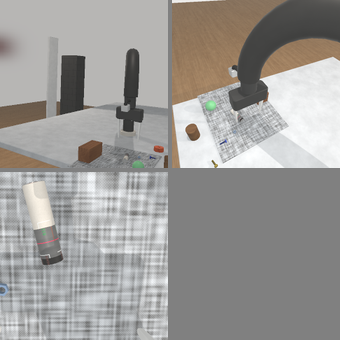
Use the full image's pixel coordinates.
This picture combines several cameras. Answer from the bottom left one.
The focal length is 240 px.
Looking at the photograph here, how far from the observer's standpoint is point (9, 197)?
193 millimetres

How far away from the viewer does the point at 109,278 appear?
0.720ft

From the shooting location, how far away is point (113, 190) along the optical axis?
204mm

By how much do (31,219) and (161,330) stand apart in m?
0.159

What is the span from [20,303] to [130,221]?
0.400 feet

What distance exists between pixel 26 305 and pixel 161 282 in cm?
12.5

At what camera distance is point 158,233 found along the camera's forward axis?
0.217 meters

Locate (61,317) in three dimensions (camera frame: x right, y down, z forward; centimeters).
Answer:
(-2.1, 5.7, 22.2)

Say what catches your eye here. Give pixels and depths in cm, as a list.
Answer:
- battery (43, 222): 18.3 cm
- nut (0, 292): 20.6 cm

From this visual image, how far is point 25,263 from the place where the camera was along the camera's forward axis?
0.207 meters

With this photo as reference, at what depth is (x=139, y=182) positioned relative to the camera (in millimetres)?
205

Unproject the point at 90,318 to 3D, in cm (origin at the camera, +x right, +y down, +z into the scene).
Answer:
(0.6, 5.9, 22.6)

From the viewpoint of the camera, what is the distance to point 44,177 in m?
0.194

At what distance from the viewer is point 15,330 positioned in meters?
0.219
